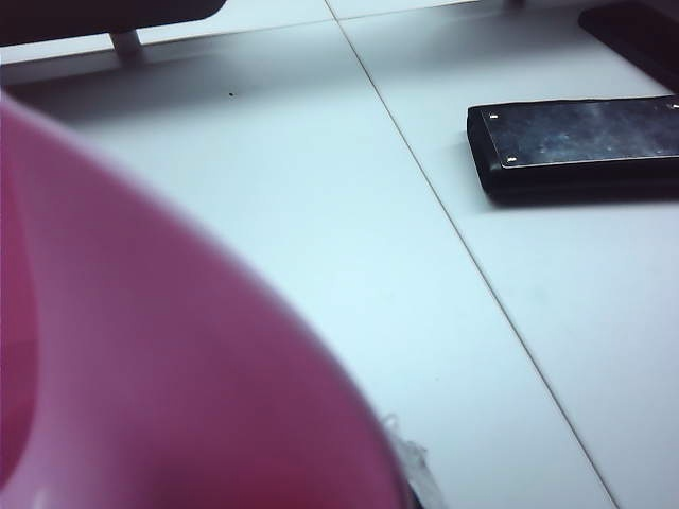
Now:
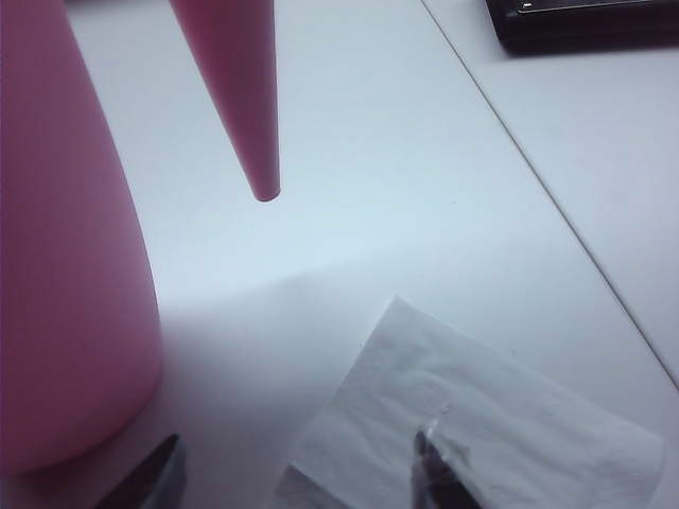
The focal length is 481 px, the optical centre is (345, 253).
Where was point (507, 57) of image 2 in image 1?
[494, 208]
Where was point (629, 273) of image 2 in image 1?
[631, 478]
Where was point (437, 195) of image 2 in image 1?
[420, 370]
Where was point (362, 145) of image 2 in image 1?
[340, 305]
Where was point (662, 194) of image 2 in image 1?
[662, 377]
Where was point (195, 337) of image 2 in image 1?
out of view
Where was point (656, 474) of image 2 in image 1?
out of view
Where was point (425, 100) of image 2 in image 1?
[409, 254]
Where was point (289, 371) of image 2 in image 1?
out of view
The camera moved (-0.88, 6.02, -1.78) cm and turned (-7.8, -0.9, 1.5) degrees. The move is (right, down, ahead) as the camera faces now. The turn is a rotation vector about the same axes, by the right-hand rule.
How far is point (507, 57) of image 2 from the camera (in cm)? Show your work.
Match in image 1: (494, 208)
Lens distortion: small
With the camera's turn undone = (494, 208) rotated by (7.8, 0.9, -1.5) degrees = (504, 136)
Parallax in y = 136 − 57 = 79 px
Pixels from centre = 136 − 253 = -117 px
Depth = (focal length × move down − pixels from centre × move ahead) ÷ parallax = (481 × 6.02 − (-117) × (-1.78)) ÷ 79 = (2895.62 − 208.26) ÷ 79 = 2687.36 ÷ 79 = 34.0 cm
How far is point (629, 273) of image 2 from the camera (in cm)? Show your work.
Match in image 1: (631, 478)
Lens distortion: small
With the camera's turn undone = (631, 478) rotated by (7.8, 0.9, -1.5) degrees = (631, 397)
Parallax in y = 397 − 273 = 124 px
Pixels from centre = 397 − 253 = 144 px
Depth = (focal length × move down − pixels from centre × move ahead) ÷ parallax = (481 × 6.02 − 144 × (-1.78)) ÷ 124 = (2895.62 − (-256.32)) ÷ 124 = 3151.94 ÷ 124 = 25.4 cm
